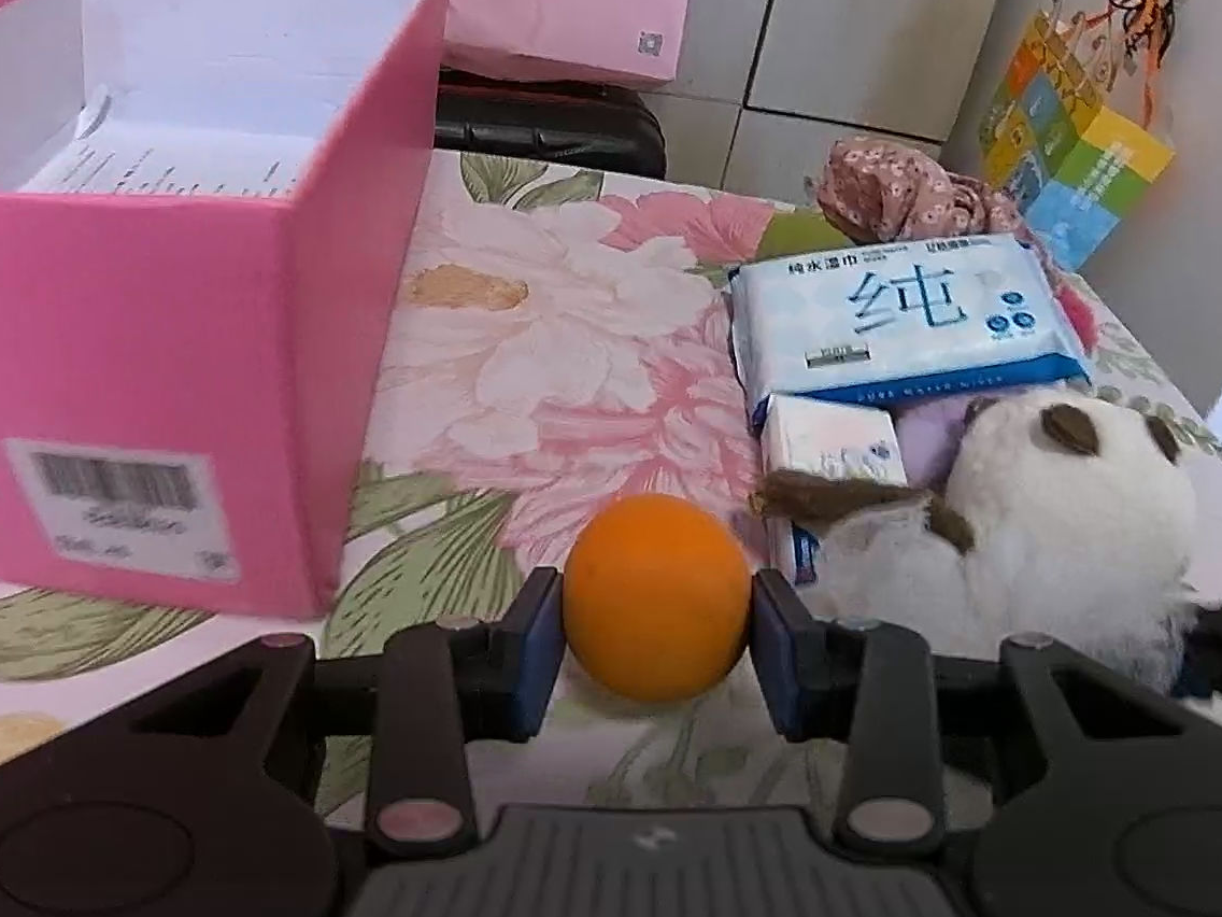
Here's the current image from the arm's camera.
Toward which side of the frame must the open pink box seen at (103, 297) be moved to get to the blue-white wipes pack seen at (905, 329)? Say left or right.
Right.
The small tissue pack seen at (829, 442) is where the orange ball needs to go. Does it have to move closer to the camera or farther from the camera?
Farther.
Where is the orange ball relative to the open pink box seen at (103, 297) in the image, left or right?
Right.
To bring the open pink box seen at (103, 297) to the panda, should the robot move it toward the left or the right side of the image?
Right.
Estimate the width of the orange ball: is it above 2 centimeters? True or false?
True.
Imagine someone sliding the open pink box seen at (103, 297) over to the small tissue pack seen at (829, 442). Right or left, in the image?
Right.
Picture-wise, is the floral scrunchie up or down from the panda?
Up.
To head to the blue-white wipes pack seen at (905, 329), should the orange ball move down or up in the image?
Up.
